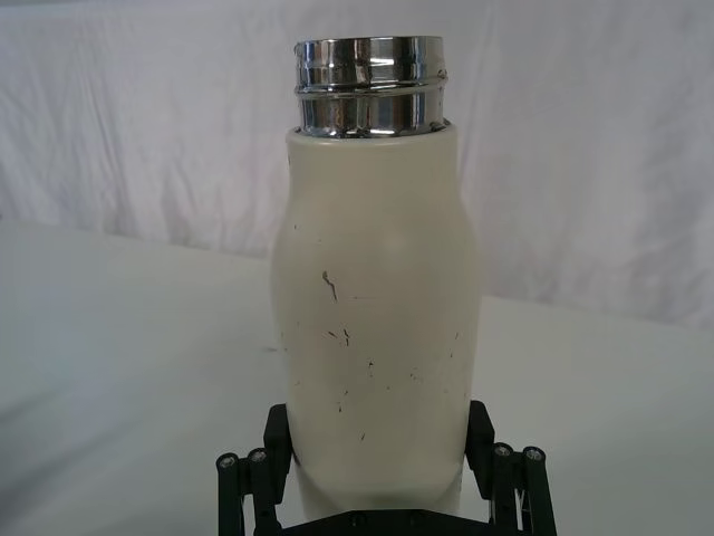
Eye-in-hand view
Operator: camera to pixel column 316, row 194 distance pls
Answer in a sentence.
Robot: From the lens, pixel column 316, row 194 is about 117 mm away.
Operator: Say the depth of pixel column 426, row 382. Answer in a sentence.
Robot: Pixel column 426, row 382 lies at roughly 133 mm from the camera.
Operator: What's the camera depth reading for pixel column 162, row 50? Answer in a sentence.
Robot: The range from the camera to pixel column 162, row 50 is 562 mm.
